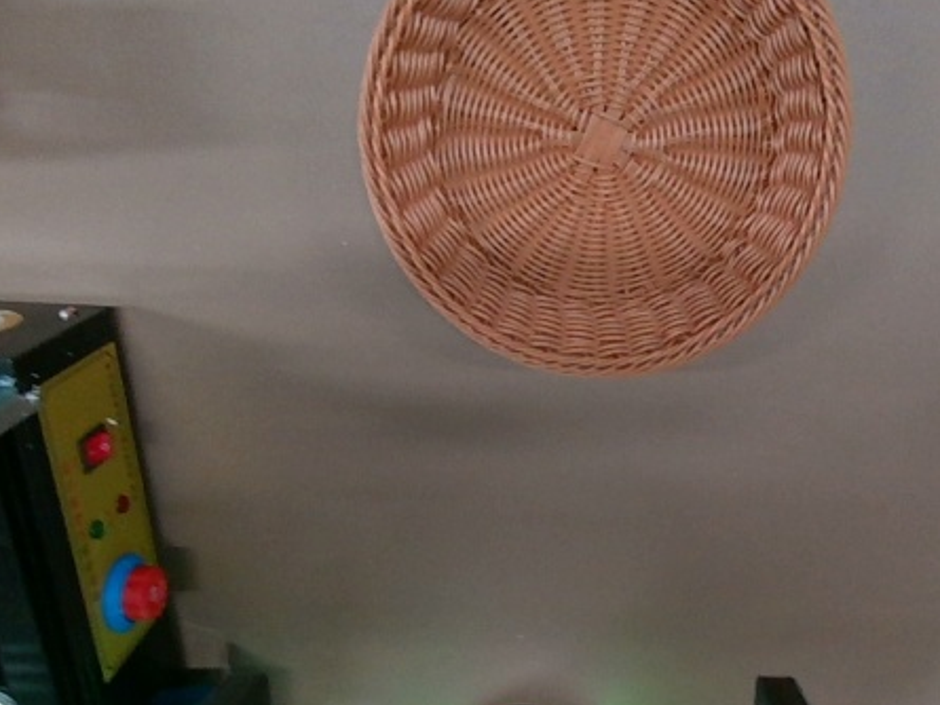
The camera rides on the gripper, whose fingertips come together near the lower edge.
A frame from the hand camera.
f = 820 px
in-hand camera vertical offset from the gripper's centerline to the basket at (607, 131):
18.0cm up
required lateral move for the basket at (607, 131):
Right
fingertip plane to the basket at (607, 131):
40.5cm
